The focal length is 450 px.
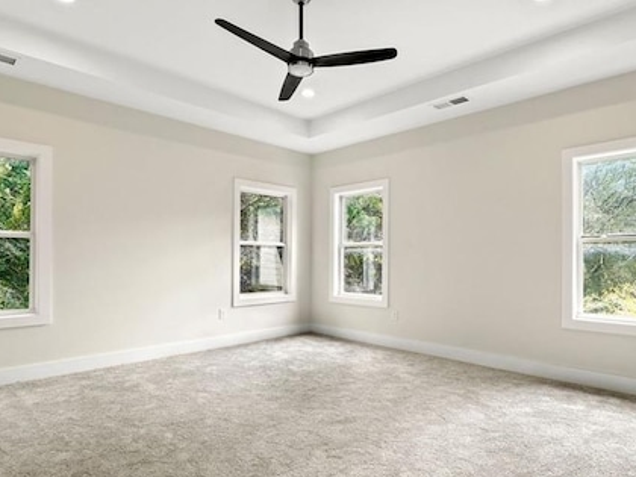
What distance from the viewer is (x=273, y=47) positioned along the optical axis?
9.83 feet

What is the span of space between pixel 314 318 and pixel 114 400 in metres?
3.32

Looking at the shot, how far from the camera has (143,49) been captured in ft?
12.9

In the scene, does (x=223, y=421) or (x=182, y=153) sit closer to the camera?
(x=223, y=421)

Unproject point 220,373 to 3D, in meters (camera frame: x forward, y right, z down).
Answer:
(4.17, -0.91, 1.27)

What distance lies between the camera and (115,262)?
15.0 ft

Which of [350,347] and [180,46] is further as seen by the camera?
[350,347]

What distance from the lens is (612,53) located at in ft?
10.9

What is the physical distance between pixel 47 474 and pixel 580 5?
4.33 meters

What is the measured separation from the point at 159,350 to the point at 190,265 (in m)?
0.98

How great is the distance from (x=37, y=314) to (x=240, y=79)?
9.40 feet

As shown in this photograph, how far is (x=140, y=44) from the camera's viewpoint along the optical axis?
385 cm

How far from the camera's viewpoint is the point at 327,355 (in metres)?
4.91

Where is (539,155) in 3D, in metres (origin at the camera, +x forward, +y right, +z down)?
(4.14, 2.08, -0.77)

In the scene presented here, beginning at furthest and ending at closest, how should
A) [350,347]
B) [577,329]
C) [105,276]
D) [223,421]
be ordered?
1. [350,347]
2. [105,276]
3. [577,329]
4. [223,421]

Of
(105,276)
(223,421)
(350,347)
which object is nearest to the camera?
(223,421)

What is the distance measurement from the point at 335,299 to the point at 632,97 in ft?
12.8

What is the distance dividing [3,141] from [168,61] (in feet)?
5.05

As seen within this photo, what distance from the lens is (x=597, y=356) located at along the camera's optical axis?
12.1 feet

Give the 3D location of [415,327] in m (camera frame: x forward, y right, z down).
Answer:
(5.12, 1.14, 1.04)

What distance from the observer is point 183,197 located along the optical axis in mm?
5130

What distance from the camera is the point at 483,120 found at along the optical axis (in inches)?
181
